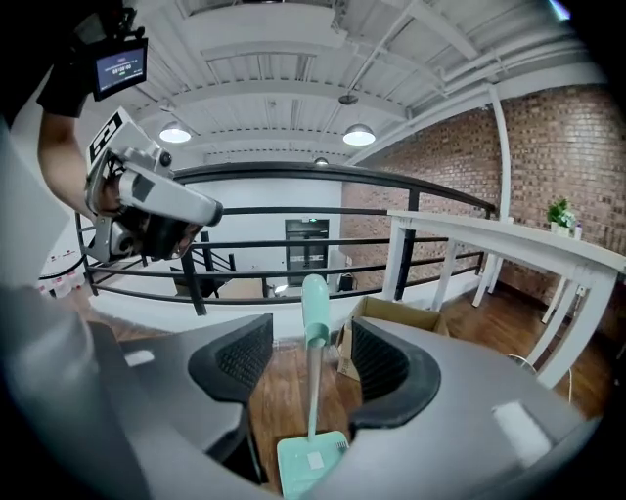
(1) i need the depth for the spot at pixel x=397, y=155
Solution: ~2437 millimeters.
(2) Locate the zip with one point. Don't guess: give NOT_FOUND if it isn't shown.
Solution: NOT_FOUND
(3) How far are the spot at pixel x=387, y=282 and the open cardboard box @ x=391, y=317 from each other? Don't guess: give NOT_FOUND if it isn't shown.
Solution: ~183 millimeters.
